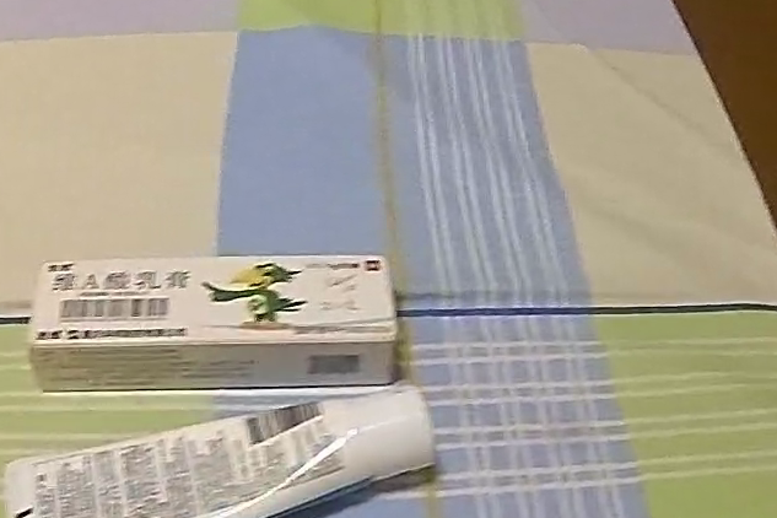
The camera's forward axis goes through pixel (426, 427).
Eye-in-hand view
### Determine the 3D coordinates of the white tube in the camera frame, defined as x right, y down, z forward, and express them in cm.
-5.4, 3.1, 28.3

